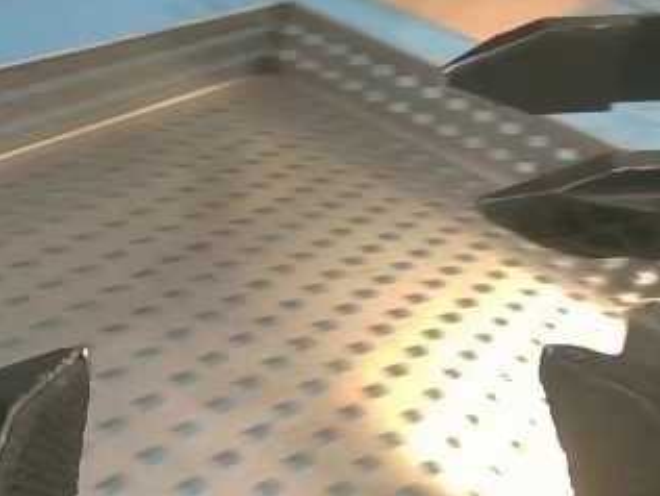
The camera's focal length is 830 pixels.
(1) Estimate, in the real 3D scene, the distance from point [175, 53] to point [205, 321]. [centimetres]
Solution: Just about 18.8 centimetres.
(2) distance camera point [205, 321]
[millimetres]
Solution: 269 millimetres.
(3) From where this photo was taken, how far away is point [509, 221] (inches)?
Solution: That's 8.2 inches.
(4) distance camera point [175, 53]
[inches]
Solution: The camera is 16.0 inches from point [175, 53].
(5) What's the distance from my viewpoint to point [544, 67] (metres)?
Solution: The camera is 0.245 metres from point [544, 67].
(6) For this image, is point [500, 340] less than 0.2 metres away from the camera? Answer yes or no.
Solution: no
